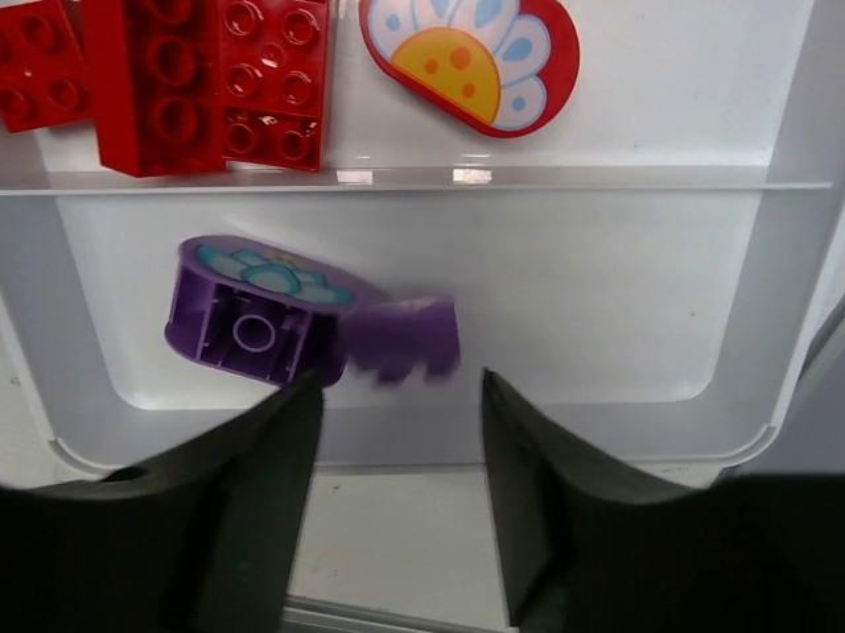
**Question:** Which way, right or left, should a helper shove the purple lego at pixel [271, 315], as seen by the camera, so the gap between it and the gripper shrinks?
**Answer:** right

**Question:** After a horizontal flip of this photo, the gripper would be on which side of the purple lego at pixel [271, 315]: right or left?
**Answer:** left

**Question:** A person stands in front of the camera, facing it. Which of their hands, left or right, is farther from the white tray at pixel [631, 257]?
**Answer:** right

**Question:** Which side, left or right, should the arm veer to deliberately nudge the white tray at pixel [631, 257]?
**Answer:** right

